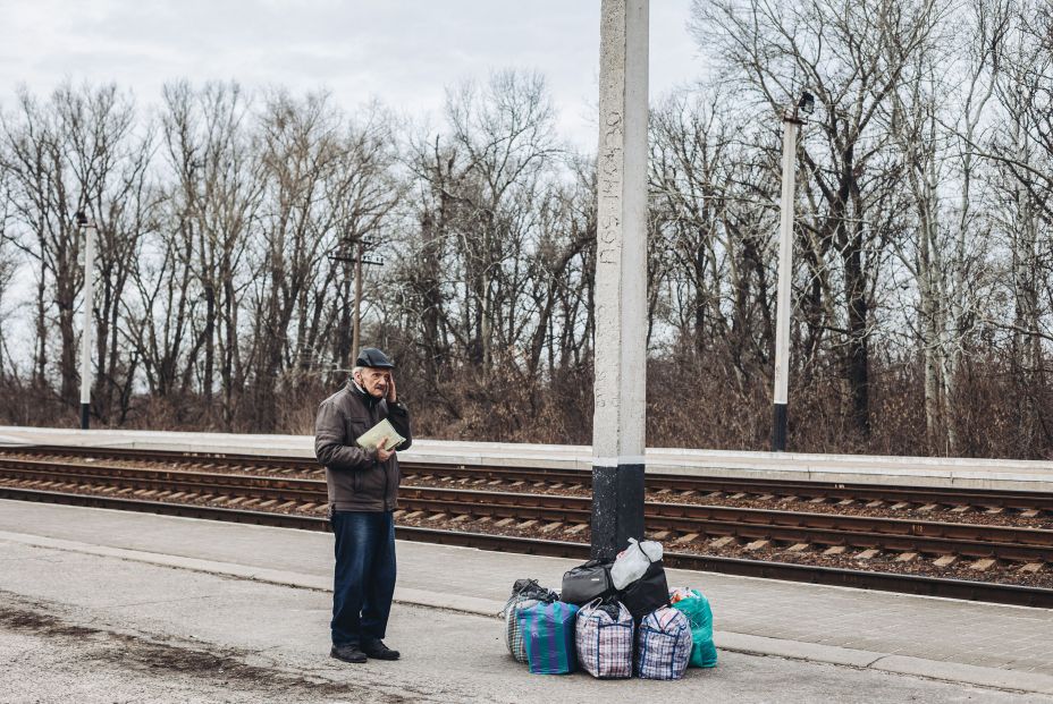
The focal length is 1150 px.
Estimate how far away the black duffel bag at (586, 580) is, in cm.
687.9
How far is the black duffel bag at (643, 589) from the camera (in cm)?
674.2
